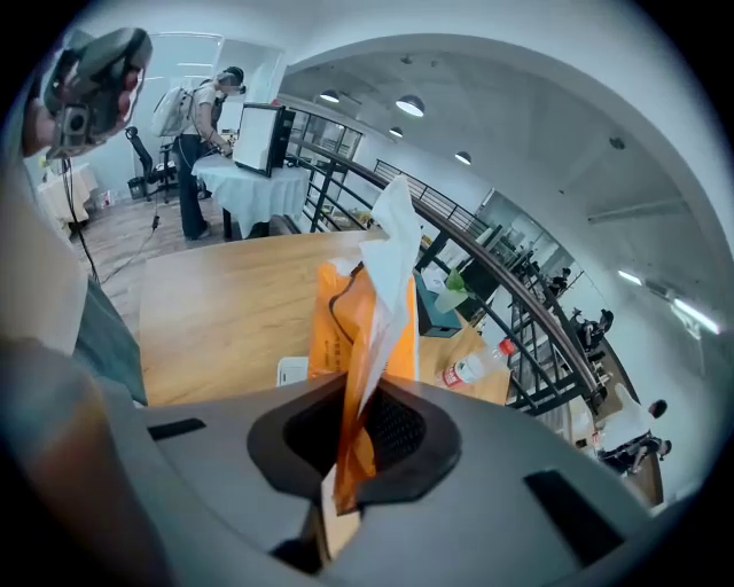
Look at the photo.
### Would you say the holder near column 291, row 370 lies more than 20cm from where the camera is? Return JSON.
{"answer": true}

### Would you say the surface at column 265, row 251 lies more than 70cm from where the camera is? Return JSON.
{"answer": false}

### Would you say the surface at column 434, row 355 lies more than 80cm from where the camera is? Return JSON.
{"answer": false}

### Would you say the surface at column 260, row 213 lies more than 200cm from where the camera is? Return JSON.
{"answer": false}

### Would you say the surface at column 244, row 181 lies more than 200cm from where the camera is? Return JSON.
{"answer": false}

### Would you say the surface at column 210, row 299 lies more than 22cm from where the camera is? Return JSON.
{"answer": true}

